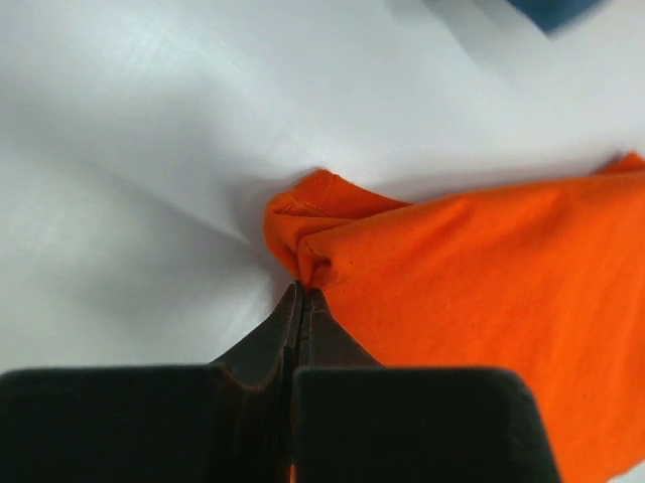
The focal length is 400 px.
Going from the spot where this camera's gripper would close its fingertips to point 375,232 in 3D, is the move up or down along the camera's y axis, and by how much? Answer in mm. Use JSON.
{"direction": "up", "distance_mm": 22}

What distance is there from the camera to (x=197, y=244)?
15.6 centimetres

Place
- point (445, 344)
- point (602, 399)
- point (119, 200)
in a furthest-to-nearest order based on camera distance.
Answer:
point (602, 399)
point (445, 344)
point (119, 200)

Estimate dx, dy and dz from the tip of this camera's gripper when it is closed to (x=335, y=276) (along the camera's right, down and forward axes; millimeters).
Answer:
(13, -5, 7)

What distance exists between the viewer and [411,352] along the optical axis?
0.185m

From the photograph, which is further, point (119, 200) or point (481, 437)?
point (119, 200)

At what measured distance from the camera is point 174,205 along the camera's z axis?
0.150 m

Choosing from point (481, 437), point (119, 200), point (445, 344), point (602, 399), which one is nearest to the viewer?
point (481, 437)

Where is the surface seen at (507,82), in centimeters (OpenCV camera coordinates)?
(9.0, -7.6, 18.7)

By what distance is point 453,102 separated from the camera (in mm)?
180

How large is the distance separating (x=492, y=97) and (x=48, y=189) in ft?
0.620

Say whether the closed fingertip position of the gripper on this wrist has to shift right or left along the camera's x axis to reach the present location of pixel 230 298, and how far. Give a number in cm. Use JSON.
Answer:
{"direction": "left", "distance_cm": 3.1}

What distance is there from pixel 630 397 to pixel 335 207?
0.244m

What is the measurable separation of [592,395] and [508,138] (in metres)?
0.173

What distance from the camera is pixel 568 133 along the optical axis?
8.20 inches

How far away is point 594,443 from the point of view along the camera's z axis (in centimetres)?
25.0

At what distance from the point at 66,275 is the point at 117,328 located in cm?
2.8

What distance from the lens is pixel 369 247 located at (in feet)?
0.522

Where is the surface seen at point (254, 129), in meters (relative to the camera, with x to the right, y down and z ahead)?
(-0.025, -0.043, 0.152)

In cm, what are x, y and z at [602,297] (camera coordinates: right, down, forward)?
(16.4, 3.2, 22.4)

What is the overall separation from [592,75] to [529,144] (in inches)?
1.96

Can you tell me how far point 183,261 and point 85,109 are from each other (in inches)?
2.45

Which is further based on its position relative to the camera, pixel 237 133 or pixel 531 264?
pixel 531 264

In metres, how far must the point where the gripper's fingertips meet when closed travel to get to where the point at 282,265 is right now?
0.026

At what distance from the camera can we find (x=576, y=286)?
21.4 centimetres

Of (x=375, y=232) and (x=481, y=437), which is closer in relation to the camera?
(x=481, y=437)

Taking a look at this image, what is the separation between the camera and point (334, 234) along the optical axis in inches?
6.13
